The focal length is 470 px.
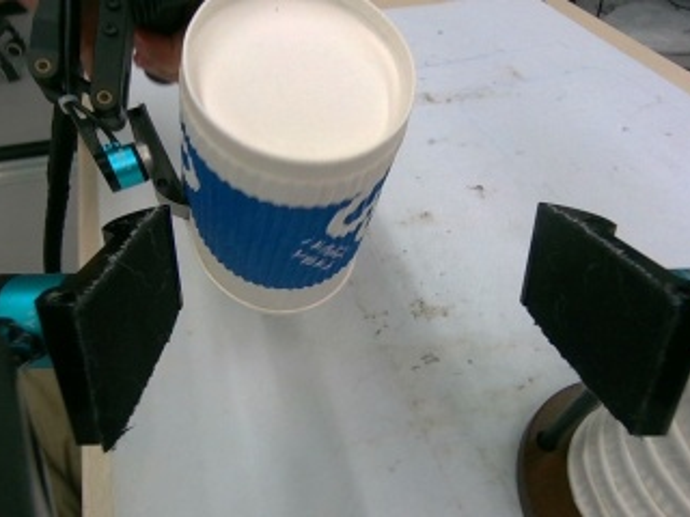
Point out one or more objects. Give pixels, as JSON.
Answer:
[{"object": "cup", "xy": [294, 162]}]

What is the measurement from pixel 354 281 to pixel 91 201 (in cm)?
19.3

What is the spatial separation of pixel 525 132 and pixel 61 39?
33.4 centimetres

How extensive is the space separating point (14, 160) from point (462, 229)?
1588mm

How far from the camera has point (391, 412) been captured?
0.747ft

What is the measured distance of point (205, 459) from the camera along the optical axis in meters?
0.21

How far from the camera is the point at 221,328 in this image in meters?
0.25

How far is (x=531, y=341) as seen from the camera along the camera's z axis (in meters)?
0.26

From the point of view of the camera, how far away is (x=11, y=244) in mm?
1150

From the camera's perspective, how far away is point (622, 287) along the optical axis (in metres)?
0.08

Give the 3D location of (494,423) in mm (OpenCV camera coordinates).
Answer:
(71, 79, 227)

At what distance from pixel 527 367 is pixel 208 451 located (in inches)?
6.45

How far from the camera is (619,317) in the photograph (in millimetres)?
81

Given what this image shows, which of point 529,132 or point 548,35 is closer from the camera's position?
point 529,132

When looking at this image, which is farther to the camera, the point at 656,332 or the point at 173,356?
the point at 173,356

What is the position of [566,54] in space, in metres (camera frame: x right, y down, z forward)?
(0.218, -0.202, 0.476)

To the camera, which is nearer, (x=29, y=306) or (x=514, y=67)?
(x=29, y=306)

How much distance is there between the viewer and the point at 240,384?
0.763 feet
